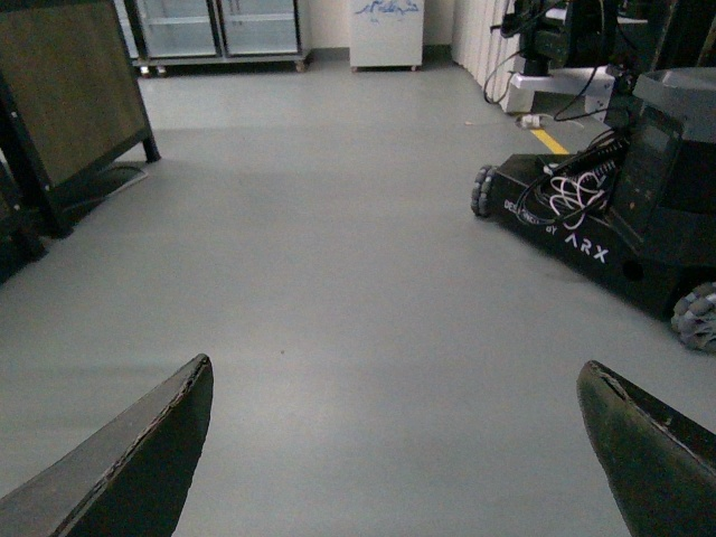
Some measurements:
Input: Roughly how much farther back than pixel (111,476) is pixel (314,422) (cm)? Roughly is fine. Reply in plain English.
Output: Approximately 68 centimeters.
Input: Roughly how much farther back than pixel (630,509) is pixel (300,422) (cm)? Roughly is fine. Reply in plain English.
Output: Approximately 66 centimeters.
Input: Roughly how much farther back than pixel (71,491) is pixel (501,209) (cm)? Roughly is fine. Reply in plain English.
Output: Approximately 113 centimeters.
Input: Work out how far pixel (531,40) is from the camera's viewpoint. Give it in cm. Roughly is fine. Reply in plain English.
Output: 110 centimeters or so.
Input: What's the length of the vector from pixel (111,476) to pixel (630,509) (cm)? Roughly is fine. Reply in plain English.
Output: Looks like 9 centimeters.
